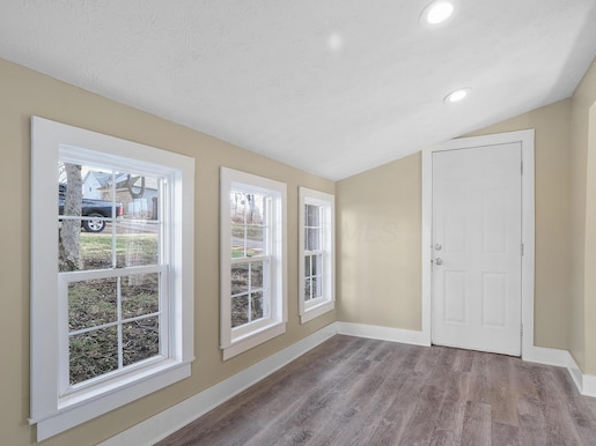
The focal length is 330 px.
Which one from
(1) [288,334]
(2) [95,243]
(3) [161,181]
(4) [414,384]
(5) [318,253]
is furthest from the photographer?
(5) [318,253]

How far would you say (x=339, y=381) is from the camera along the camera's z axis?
2734mm

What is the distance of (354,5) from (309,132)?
1236 millimetres

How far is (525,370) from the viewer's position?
2.82 meters

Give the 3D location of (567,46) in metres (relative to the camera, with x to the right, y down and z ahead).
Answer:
(1.78, -1.16, 2.07)

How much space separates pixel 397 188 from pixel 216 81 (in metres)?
2.54

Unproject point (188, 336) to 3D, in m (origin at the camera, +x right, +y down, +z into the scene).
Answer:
(-0.71, 0.75, 2.20)

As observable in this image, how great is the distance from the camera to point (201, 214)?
2.34m

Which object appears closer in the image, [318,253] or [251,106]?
[251,106]

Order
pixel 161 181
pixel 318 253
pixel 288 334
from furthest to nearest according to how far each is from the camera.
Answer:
pixel 318 253, pixel 288 334, pixel 161 181

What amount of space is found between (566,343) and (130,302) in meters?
3.67

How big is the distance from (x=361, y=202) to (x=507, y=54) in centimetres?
221

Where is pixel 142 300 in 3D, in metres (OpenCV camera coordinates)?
(-0.95, 0.48, 2.10)

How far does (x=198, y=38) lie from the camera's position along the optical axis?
1.52 m

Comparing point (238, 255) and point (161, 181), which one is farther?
point (238, 255)

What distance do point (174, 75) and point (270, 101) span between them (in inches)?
23.5

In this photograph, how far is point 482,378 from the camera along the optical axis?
2687 millimetres

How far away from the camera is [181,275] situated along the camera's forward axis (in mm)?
2180

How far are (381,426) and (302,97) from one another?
7.20 feet

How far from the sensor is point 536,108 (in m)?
3.04

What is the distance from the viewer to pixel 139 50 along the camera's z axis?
5.02ft

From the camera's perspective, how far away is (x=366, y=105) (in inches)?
95.3

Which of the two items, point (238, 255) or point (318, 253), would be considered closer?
point (238, 255)
